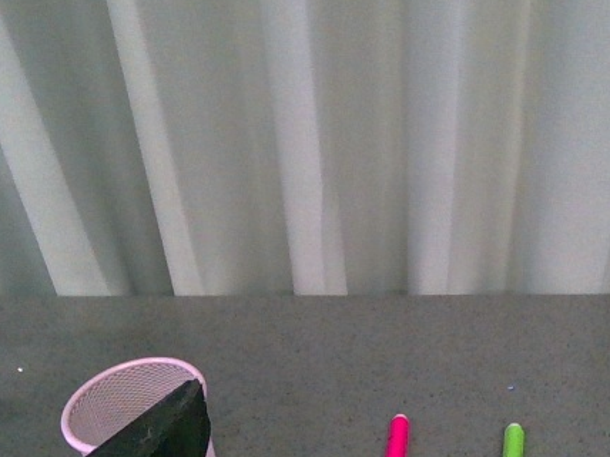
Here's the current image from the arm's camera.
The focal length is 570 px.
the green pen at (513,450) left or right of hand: Right
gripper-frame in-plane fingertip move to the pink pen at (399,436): Right 0.1 inches, then down 10.9 inches
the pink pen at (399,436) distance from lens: 18.1 inches
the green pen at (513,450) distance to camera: 17.6 inches
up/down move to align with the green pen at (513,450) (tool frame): Down 10.8 inches
